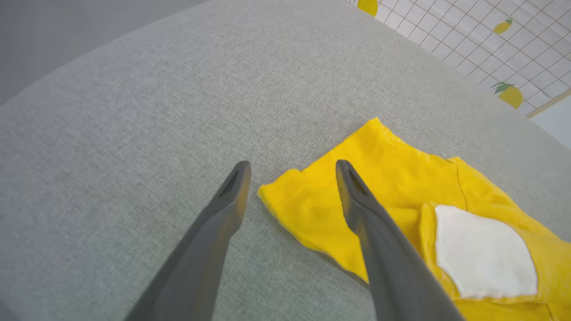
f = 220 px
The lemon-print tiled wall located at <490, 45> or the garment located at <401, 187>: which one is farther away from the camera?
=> the lemon-print tiled wall
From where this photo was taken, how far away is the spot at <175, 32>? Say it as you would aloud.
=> twenty-one centimetres
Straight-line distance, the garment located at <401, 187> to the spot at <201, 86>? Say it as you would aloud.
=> eighteen centimetres
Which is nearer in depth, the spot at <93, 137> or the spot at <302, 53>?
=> the spot at <93, 137>
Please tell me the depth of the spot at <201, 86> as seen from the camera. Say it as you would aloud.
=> eighteen centimetres
